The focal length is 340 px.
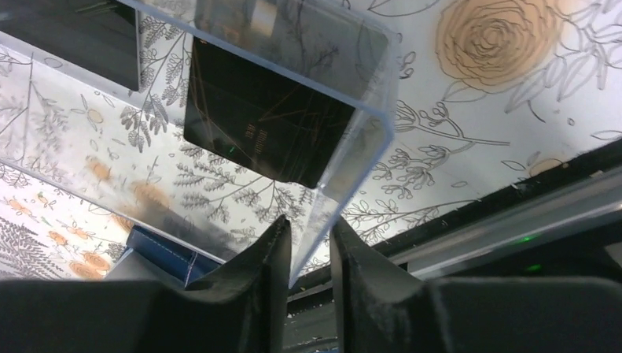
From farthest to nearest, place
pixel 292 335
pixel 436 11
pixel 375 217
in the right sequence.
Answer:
pixel 292 335
pixel 375 217
pixel 436 11

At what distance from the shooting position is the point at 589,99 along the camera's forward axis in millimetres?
123

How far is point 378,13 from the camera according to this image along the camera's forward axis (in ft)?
0.406

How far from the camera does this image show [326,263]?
23.0cm

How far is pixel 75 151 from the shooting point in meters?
0.223

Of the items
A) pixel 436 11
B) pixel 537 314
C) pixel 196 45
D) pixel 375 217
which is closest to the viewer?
pixel 537 314

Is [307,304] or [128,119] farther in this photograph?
[307,304]

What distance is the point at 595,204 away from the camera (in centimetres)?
15.1

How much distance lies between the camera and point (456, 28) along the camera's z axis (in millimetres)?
120

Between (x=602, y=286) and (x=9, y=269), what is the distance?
1.804ft

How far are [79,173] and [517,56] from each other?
268 millimetres

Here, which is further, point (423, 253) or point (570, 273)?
point (423, 253)

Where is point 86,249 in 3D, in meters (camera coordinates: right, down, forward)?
(-0.209, 0.068, 0.314)

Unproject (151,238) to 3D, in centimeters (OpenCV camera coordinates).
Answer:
(-10.6, 4.1, 22.5)

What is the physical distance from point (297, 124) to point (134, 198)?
0.497 feet

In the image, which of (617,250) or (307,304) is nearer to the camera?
(617,250)

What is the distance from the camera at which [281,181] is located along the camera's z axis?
0.591 feet

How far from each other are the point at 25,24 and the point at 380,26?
6.77 inches

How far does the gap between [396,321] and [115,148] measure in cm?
21.7

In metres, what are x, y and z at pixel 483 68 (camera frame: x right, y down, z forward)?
(0.064, -0.040, 0.126)

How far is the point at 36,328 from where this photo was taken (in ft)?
0.102

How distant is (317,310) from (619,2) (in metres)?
0.249

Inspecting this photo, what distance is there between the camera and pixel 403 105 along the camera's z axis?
14.4 centimetres
